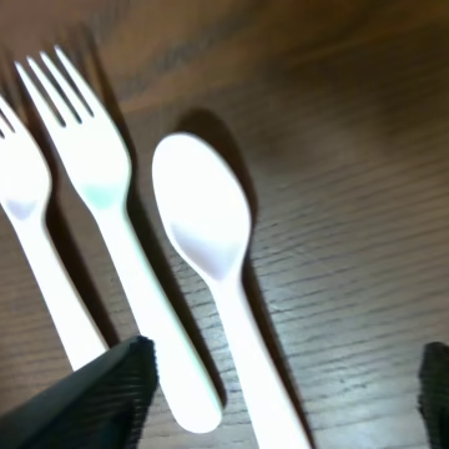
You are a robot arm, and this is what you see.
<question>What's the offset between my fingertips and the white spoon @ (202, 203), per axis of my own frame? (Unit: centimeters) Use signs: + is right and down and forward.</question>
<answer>[-3.1, -1.5, 6.8]</answer>
